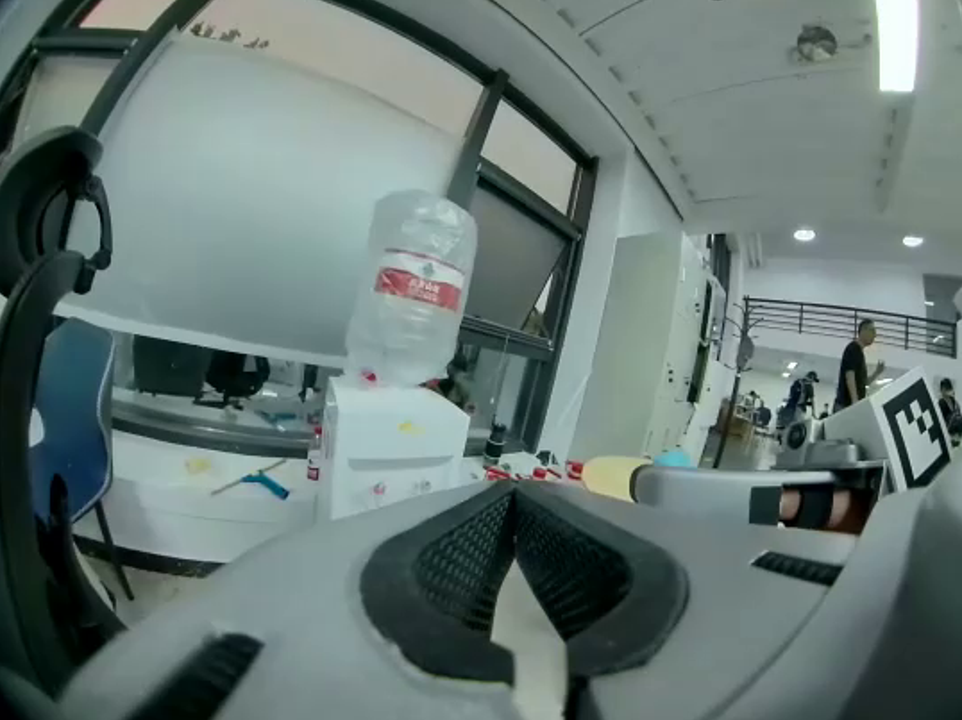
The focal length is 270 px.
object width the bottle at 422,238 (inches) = 9.1
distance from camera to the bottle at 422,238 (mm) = 535
